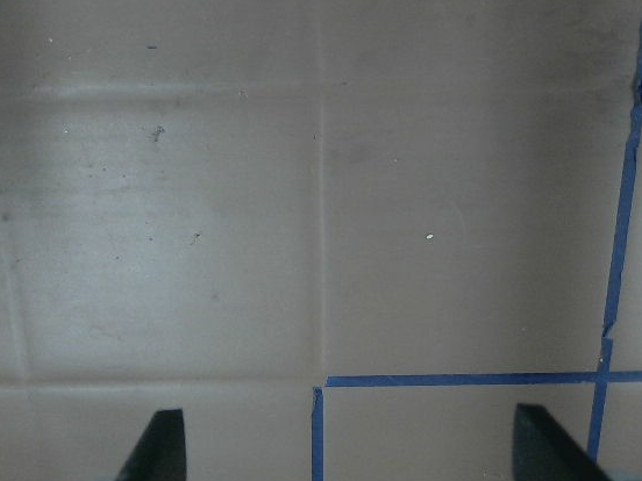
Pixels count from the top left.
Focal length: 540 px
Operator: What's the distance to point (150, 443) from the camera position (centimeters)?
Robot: 12.6 centimeters
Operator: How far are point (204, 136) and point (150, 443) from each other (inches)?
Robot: 11.8 inches
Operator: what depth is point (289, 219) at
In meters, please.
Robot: 0.412 meters
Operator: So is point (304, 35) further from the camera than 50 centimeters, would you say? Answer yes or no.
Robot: no
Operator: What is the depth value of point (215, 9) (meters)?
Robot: 0.373 meters
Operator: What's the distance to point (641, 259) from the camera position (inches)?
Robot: 16.8 inches
